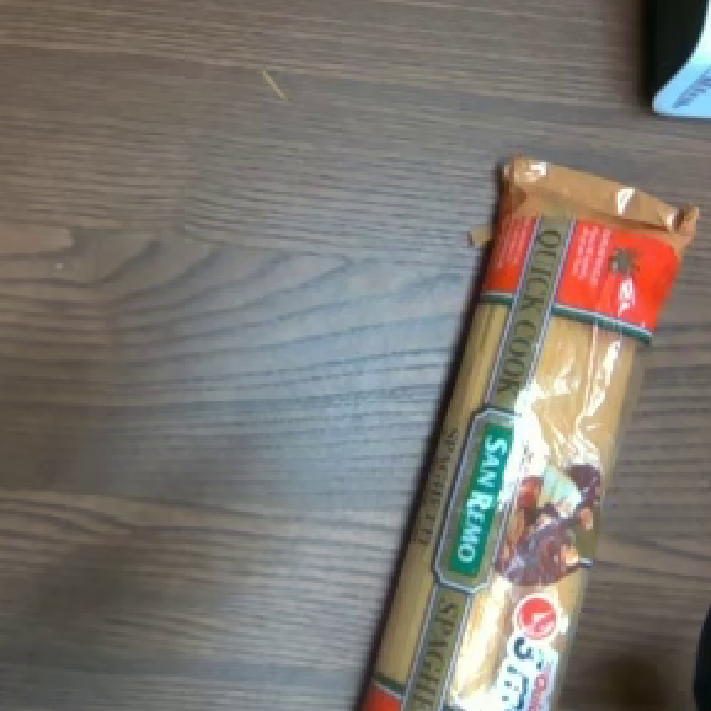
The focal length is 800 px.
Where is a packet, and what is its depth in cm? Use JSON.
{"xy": [589, 237], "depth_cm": 35.9}
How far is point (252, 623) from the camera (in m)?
0.37
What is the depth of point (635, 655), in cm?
38.5
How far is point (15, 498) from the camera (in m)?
0.37
